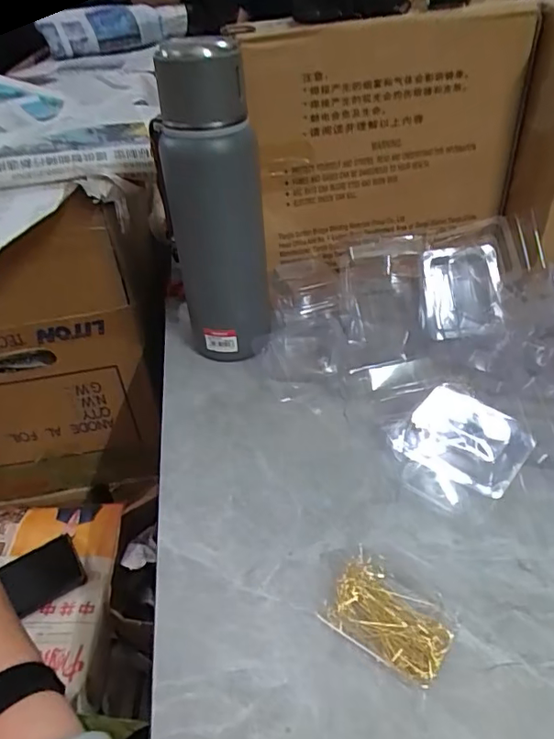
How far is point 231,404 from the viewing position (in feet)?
1.576

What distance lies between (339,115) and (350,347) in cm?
21.7

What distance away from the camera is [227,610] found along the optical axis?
0.335 meters

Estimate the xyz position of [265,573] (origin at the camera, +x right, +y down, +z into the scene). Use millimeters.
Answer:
(-8, 136, 351)

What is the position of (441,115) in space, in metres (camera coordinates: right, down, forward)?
(0.160, -0.248, 0.511)

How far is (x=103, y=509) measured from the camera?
0.731m

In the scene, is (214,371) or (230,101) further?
(214,371)

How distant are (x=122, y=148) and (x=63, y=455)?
18.33 inches

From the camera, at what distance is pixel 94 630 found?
0.611m

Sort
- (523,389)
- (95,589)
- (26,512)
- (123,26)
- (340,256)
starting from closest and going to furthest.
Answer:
(523,389), (340,256), (95,589), (26,512), (123,26)

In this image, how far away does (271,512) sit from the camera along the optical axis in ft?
1.268

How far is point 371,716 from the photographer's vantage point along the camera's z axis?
28.2 cm

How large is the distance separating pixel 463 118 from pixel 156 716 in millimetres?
559

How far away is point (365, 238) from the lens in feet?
1.887

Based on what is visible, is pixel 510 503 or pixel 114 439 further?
pixel 114 439

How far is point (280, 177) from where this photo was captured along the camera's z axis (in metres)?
0.515

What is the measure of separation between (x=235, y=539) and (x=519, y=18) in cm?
51.9

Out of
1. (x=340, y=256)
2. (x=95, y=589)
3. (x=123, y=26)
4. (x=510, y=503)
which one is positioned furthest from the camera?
(x=123, y=26)

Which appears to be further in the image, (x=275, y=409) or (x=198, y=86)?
(x=275, y=409)

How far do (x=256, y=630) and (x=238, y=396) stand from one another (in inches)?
8.47

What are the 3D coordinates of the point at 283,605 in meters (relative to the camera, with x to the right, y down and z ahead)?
(0.004, 0.150, 0.334)

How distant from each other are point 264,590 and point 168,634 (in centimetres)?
6.5

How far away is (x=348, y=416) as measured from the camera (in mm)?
467
